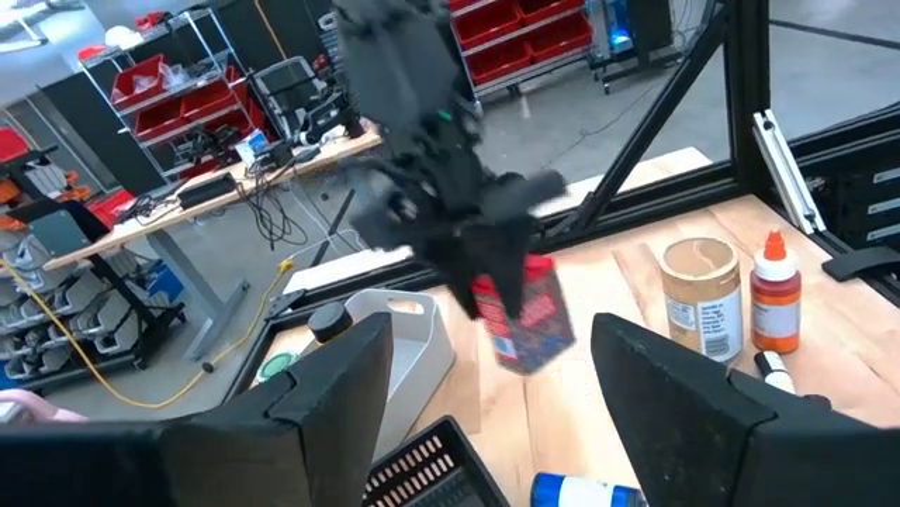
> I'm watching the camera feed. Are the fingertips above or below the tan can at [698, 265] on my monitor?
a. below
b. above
a.
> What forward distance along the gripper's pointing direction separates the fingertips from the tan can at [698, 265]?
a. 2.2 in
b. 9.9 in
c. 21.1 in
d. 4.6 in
b.
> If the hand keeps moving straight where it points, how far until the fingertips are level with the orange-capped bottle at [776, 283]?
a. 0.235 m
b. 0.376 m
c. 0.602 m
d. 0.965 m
a.
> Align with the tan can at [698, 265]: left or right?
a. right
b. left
a.
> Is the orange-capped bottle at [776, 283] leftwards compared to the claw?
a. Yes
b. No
b.
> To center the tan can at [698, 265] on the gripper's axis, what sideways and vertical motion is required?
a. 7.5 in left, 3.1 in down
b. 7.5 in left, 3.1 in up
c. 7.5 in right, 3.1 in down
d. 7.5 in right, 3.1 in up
c.
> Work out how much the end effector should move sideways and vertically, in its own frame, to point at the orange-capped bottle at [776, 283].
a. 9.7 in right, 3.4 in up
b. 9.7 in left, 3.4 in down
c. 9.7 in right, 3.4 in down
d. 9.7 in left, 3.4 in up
c.
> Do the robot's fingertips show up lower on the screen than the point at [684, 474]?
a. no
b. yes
a.
